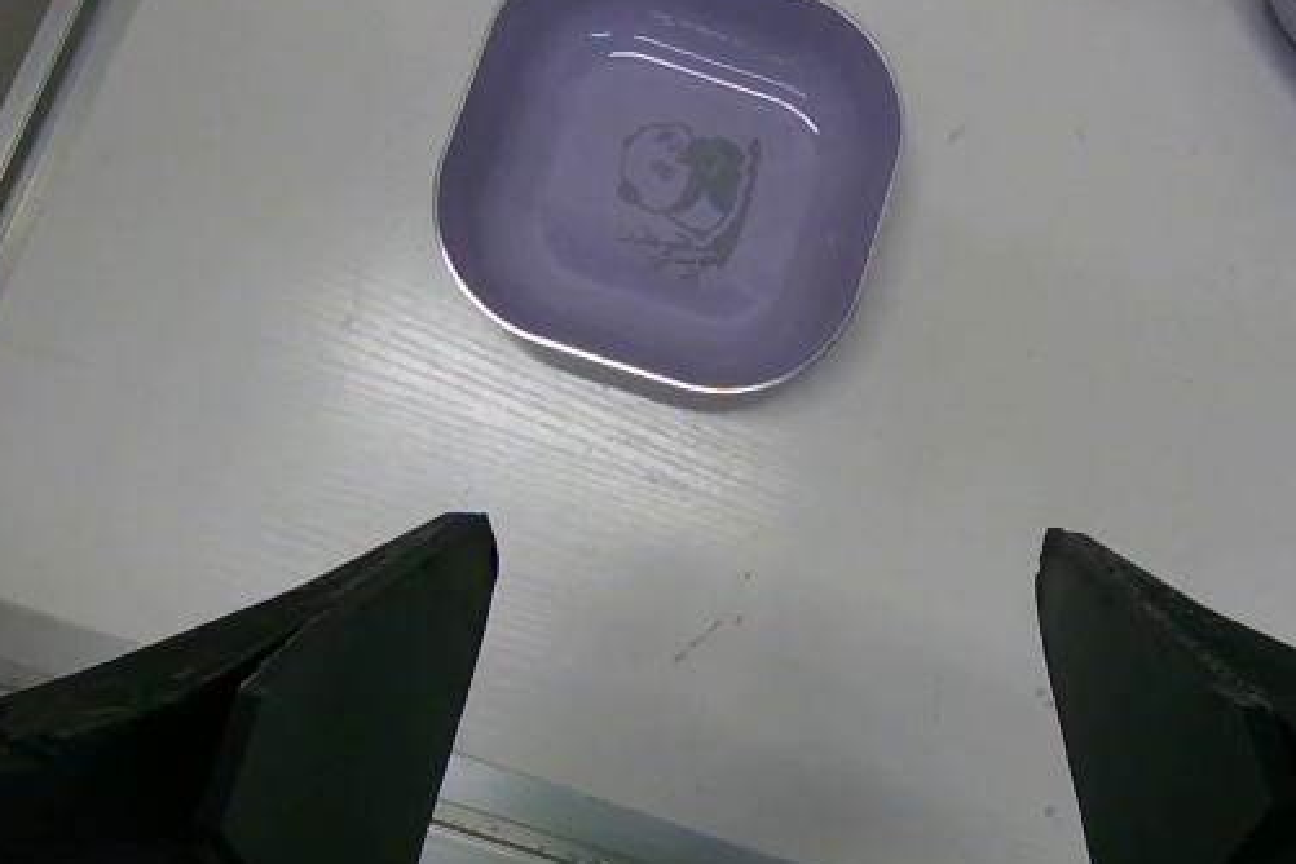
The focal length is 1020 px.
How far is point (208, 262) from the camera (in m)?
0.343
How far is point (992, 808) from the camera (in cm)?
36.0
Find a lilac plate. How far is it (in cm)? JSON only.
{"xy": [663, 179], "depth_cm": 36.3}
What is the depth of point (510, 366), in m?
0.353
